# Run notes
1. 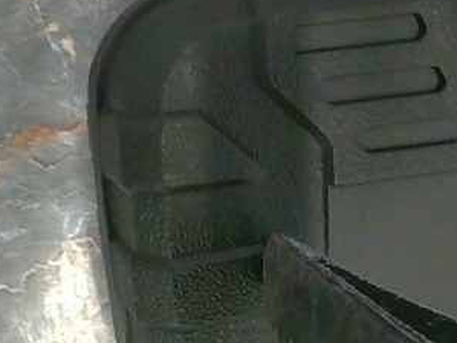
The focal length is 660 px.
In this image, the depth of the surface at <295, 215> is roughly 157 millimeters.
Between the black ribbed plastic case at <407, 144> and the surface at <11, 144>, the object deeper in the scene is the surface at <11, 144>.
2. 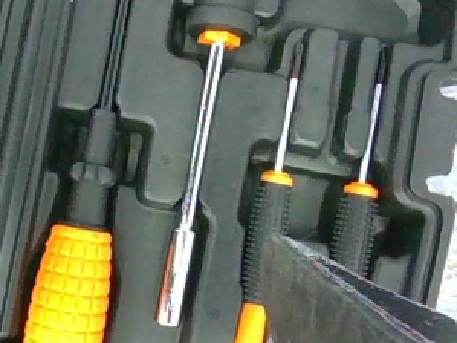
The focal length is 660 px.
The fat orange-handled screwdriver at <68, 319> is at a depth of 213 millimeters.
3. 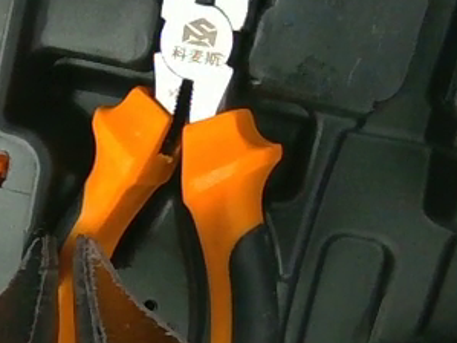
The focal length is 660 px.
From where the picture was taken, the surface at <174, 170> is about 142 millimeters away.
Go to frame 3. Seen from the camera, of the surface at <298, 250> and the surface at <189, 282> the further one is the surface at <298, 250>.
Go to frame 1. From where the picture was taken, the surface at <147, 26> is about 141 millimeters away.
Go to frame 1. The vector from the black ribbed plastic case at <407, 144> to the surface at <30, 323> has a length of 126 millimeters.
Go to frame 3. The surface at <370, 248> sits 172 millimeters from the camera.
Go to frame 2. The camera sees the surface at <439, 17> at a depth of 258 millimeters.
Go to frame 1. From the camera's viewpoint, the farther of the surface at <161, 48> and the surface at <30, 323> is the surface at <30, 323>.
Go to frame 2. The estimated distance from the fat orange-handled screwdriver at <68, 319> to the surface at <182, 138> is 74 millimeters.
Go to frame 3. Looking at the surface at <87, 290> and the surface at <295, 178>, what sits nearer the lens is the surface at <87, 290>.
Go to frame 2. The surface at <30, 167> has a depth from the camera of 215 millimeters.
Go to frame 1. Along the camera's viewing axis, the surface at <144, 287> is 148 millimeters out.
